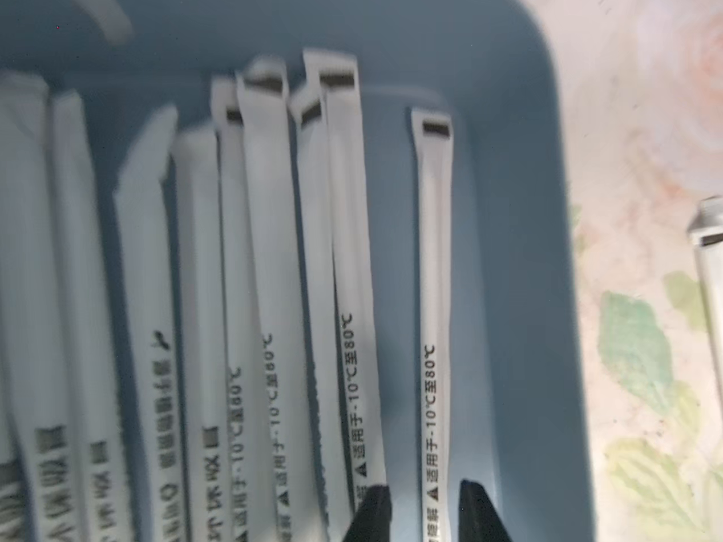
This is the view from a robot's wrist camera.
Need to know the nearer one: the blue-grey storage box at (303, 0) or the wrapped straw at (433, 291).
Answer: the blue-grey storage box
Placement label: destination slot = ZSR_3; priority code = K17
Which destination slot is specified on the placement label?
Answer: ZSR_3
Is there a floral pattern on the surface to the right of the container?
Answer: Yes, the surface bears a pattern of flowers and leaves.
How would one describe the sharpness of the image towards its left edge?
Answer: Rather blurry
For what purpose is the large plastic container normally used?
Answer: Storing and organising items
